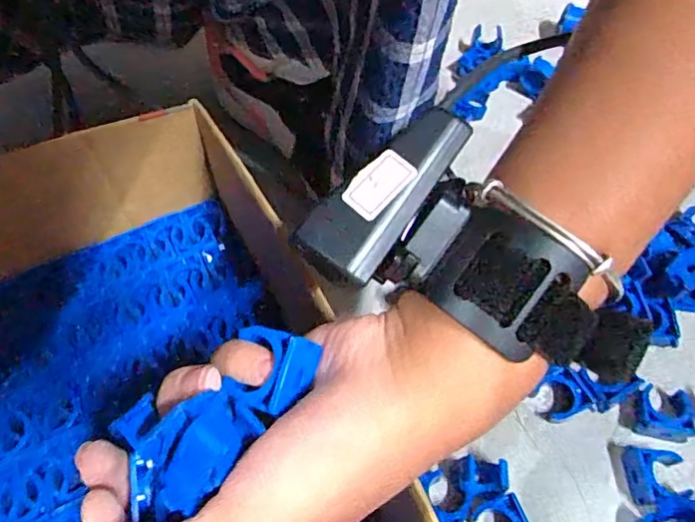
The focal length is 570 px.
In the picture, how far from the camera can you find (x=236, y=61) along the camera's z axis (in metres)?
0.35

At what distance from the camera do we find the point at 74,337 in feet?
1.07

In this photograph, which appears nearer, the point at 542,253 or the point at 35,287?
the point at 542,253

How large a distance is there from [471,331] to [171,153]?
8.71 inches

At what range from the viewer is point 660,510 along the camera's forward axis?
1.019ft

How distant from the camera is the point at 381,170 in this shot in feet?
0.63

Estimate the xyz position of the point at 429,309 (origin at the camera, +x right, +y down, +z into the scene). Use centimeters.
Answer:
(2.5, 1.5, 18.3)

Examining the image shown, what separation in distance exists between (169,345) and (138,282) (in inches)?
1.92

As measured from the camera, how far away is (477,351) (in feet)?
0.56

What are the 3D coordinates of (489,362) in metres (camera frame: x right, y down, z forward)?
(0.041, 0.029, 0.170)

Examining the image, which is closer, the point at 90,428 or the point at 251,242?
the point at 90,428

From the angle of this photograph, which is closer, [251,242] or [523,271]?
[523,271]

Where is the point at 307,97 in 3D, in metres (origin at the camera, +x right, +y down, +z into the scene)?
(-0.026, -0.103, 0.347)

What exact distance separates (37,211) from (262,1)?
7.00 inches

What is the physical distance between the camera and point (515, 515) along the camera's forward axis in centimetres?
30.4

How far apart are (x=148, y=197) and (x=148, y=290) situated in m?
0.06

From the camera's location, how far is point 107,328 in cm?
33.0

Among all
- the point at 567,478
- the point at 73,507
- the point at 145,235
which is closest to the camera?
the point at 73,507

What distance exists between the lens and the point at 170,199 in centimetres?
35.5

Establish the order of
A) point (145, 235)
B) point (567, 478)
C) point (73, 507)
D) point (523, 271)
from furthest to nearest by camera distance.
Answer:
point (145, 235) > point (567, 478) > point (73, 507) > point (523, 271)

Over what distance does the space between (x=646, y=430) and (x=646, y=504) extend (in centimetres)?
3.9

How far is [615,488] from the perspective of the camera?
0.33m

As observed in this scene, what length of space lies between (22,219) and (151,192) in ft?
0.24
